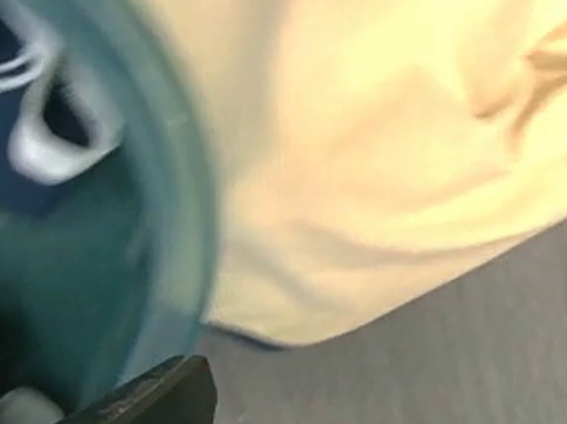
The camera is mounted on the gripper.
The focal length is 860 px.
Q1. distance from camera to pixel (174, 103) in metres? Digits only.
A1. 0.209

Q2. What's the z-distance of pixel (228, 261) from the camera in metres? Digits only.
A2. 0.268

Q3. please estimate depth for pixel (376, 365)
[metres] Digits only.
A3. 0.307

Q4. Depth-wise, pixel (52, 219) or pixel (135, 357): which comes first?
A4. pixel (135, 357)

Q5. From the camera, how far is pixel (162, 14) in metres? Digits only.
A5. 0.257

